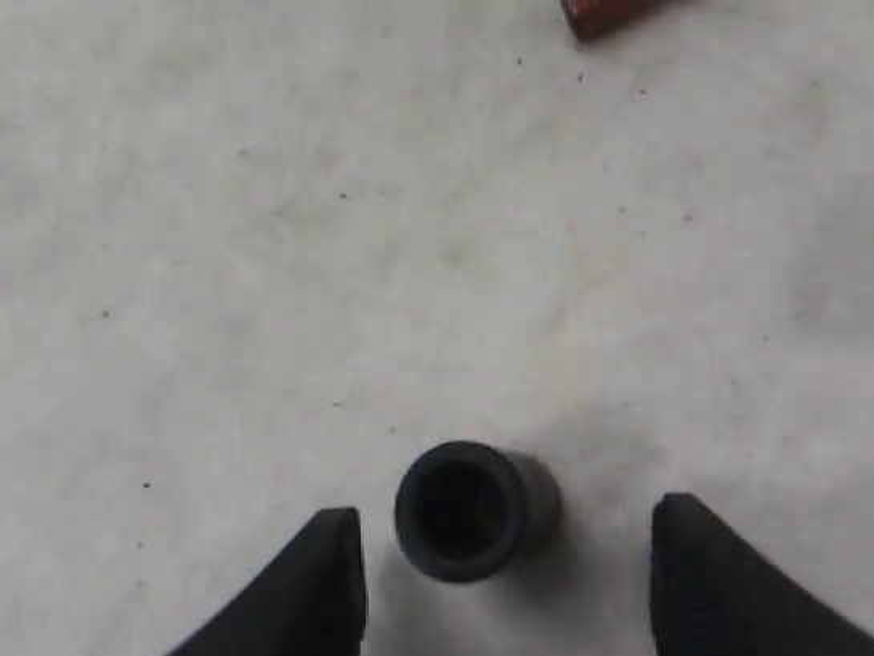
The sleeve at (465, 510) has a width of 2 cm.
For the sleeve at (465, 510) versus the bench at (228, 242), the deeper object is the bench.
